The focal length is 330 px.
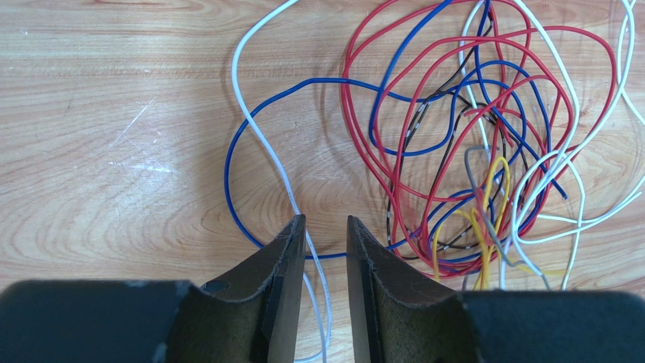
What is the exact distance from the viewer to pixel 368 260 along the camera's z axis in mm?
92

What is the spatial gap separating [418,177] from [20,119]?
0.173m

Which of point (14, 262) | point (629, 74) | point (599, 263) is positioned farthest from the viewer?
point (599, 263)

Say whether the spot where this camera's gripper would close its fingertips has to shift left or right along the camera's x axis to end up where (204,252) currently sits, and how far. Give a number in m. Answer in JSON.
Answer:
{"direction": "left", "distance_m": 0.055}

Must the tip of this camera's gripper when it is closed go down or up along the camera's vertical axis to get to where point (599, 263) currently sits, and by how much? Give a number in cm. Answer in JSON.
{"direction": "down", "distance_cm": 4.2}

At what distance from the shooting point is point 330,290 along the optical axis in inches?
6.93

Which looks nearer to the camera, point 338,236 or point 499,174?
point 338,236

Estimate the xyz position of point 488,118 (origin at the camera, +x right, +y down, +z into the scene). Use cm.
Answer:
(9.0, -3.7, 18.2)

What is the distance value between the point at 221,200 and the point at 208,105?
0.042 metres

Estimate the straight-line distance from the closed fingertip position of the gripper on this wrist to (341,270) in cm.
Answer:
3.9

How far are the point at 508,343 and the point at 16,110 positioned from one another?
0.522ft

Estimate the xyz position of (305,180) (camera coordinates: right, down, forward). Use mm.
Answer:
(-10, -2, 157)

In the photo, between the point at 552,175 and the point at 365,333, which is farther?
the point at 552,175

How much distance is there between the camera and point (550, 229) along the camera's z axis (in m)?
0.223

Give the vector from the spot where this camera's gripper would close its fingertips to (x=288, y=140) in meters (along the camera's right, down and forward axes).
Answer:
(-0.017, -0.039, 0.001)

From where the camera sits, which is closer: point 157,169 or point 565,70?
point 157,169

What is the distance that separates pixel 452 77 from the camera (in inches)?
6.61

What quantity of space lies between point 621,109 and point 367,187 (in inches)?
7.54

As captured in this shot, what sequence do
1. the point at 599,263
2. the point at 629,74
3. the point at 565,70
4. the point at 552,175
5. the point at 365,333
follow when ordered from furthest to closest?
the point at 599,263
the point at 629,74
the point at 565,70
the point at 552,175
the point at 365,333

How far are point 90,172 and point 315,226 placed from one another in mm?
98

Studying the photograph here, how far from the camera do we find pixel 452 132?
0.584 ft

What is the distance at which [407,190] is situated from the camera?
168mm

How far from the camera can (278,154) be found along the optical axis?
5.92 inches

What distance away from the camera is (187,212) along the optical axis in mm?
143

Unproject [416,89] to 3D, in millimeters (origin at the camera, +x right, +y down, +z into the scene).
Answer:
(44, -47, 162)

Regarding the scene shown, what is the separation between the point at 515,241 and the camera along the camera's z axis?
196mm
